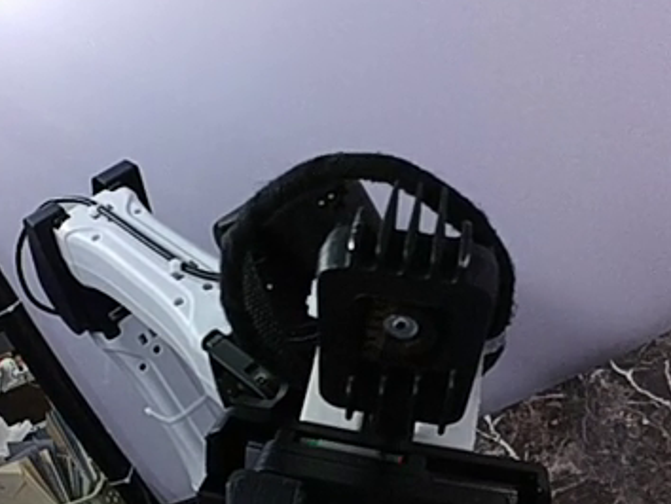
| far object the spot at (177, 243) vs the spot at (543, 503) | spot at (177, 243) |
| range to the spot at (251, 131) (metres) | 0.68 |
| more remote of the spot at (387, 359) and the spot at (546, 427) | spot at (546, 427) |
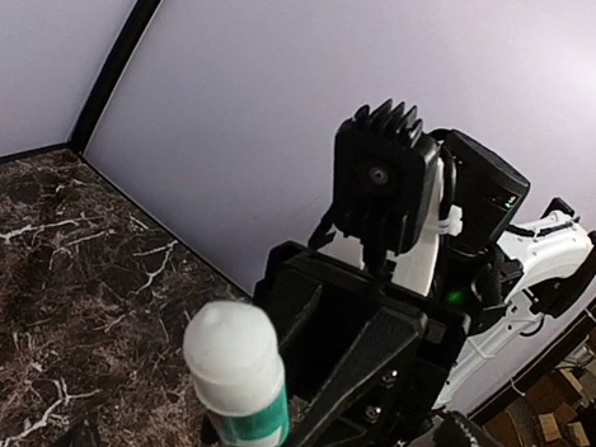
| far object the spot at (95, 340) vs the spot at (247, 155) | spot at (247, 155) |
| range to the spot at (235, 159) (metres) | 0.77 |
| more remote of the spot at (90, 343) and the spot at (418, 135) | spot at (90, 343) |
